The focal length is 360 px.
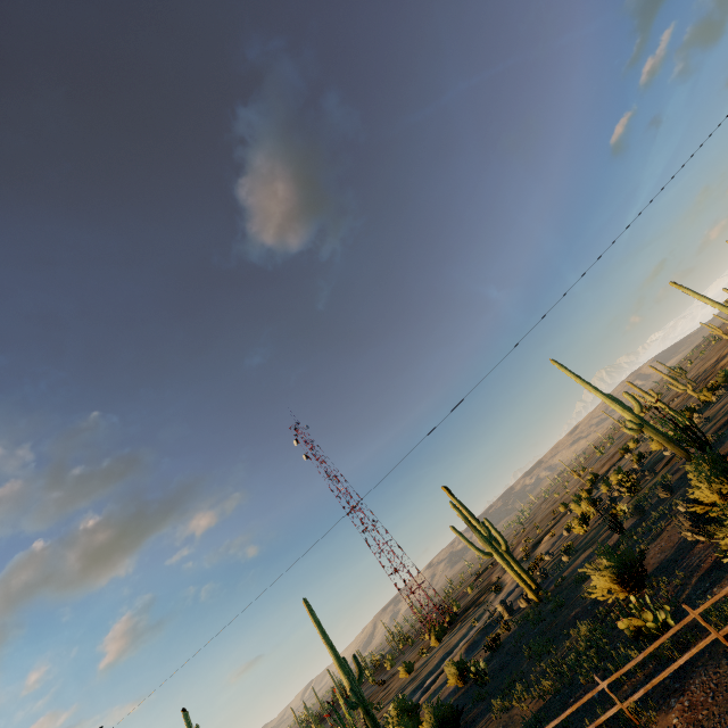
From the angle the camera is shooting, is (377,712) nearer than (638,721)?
No

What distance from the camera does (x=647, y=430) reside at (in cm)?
2391

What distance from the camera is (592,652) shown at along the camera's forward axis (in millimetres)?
12250

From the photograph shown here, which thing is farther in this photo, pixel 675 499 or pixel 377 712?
pixel 377 712

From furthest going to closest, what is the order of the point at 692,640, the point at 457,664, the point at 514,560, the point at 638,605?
the point at 514,560, the point at 457,664, the point at 638,605, the point at 692,640

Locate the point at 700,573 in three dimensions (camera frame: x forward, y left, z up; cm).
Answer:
(1113, -1028, -642)

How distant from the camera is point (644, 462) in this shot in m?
46.2

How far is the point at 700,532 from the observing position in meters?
13.1

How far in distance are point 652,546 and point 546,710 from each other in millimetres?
9387

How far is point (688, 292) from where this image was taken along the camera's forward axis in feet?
94.7

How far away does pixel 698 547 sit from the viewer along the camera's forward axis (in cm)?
1277

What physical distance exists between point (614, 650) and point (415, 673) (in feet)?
173

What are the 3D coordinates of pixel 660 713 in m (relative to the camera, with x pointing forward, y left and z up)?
(7.43, -6.05, -7.14)

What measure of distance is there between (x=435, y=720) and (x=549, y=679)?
19.0ft

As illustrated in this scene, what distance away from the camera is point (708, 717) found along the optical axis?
6.42 m

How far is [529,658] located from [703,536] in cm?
923

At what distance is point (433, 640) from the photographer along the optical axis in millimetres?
56906

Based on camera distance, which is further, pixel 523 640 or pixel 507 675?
pixel 523 640

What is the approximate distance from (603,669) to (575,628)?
5838 millimetres

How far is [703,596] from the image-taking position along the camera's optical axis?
990cm

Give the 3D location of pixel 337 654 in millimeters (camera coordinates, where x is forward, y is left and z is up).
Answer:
(22516, 1653, -17977)

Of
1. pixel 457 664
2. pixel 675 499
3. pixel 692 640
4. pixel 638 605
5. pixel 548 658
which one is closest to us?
pixel 692 640

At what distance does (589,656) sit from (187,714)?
23.7m
